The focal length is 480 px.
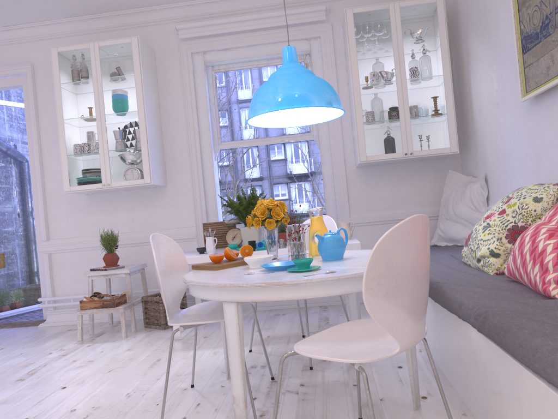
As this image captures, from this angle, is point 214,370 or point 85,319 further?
point 85,319

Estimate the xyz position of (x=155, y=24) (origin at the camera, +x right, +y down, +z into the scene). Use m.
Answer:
(-1.18, -1.77, 4.62)

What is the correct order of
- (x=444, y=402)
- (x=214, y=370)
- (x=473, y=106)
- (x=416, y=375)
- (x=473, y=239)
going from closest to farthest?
(x=444, y=402) < (x=416, y=375) < (x=473, y=239) < (x=214, y=370) < (x=473, y=106)

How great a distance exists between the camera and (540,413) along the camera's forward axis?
1280 millimetres

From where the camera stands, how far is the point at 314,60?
4.52 meters

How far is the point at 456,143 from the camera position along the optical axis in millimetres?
3979

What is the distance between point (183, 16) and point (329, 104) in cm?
267

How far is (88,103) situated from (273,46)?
69.5 inches

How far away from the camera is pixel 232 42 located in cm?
455

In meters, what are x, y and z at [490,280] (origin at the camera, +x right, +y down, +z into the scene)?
(0.97, 0.32, 2.23)

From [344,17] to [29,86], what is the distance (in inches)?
122

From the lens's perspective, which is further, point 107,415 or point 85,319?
point 85,319

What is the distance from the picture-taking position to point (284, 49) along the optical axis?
273cm

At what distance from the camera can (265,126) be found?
9.70ft

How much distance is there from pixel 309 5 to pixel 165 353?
3284mm

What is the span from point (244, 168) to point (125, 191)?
343 cm

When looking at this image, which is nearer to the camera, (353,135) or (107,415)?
(107,415)

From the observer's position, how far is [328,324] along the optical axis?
3.70 metres

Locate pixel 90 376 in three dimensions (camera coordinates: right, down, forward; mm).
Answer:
(-1154, 1017, 2953)

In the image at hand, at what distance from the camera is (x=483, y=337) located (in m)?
1.72

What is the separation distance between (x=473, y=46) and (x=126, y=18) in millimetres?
3149

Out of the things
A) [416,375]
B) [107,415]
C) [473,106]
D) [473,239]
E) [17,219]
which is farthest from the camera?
[17,219]

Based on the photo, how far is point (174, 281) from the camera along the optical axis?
244 centimetres
